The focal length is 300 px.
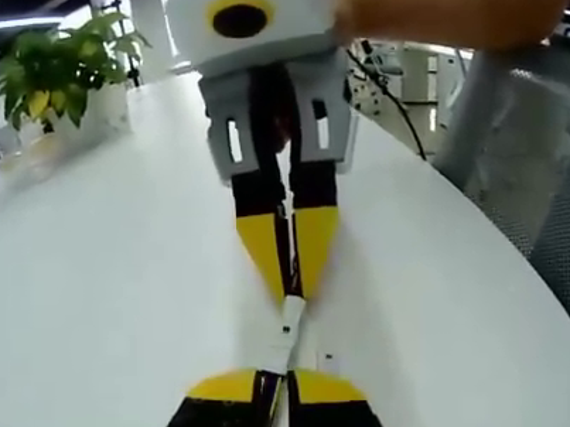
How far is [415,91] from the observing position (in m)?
3.26

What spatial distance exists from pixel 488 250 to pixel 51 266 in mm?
388

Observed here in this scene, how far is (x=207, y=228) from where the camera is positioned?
0.25 metres

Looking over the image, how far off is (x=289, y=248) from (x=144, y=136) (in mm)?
483

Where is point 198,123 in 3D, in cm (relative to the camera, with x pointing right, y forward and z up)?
(-16.1, 53.0, 17.1)

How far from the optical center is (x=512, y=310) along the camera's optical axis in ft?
0.47

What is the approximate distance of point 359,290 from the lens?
6.97 inches

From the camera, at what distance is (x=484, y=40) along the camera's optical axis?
208mm

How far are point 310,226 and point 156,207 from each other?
0.657 ft

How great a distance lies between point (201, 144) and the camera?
0.43 m

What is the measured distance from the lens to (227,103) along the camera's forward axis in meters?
0.16

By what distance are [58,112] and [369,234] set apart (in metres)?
0.59

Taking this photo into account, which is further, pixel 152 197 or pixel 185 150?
pixel 185 150

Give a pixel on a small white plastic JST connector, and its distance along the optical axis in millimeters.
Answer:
(285, 347), 142 millimeters

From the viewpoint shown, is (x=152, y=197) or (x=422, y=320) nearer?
(x=422, y=320)

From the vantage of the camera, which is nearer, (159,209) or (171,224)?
(171,224)

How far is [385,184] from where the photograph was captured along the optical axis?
27.7 cm

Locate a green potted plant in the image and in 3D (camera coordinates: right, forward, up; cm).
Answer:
(62, 71), at (-44.5, 43.0, 29.9)

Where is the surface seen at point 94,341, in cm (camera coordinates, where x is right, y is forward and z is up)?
(-12.7, 15.6, -8.4)
